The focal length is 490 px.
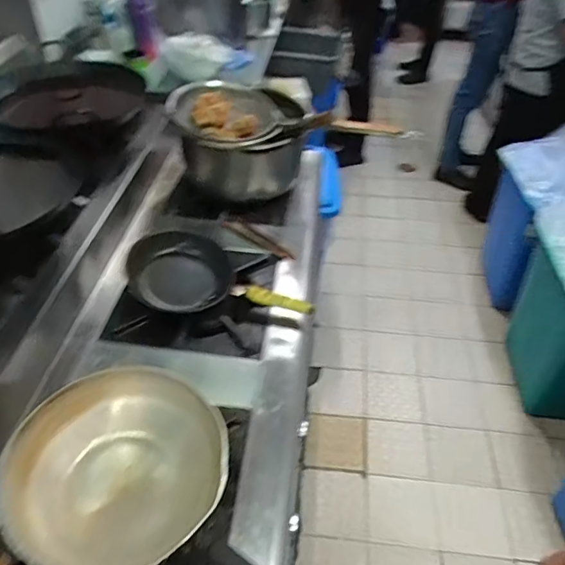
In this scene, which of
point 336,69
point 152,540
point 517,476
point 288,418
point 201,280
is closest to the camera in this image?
point 152,540

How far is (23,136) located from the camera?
1.05m

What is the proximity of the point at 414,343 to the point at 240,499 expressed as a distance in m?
1.42

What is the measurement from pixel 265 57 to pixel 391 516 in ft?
6.01

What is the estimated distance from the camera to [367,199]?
9.162ft

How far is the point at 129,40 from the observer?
1.61 meters

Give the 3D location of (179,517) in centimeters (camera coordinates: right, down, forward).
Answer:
(-12.9, 29.4, 61.5)

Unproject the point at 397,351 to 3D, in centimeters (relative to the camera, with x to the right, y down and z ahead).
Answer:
(46.0, 27.5, 196.3)

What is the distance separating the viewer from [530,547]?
140.7cm

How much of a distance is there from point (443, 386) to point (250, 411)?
123.9cm

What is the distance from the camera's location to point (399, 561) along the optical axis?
1.40m

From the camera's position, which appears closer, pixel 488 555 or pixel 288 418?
pixel 288 418

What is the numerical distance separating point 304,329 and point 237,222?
35.7 centimetres

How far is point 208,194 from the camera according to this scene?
1.25m

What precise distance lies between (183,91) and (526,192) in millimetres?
1310

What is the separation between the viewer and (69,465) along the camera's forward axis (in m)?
0.68

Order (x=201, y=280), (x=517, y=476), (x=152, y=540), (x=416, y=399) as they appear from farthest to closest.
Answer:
(x=416, y=399) → (x=517, y=476) → (x=201, y=280) → (x=152, y=540)

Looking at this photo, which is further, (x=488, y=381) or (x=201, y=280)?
(x=488, y=381)

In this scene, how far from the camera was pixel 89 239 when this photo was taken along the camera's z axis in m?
1.01

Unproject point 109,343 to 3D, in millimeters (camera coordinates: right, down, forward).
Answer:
(-321, 114, 912)

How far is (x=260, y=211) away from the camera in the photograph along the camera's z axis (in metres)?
1.27

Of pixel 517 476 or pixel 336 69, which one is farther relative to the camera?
pixel 336 69

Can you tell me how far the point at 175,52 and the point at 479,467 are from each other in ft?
5.53
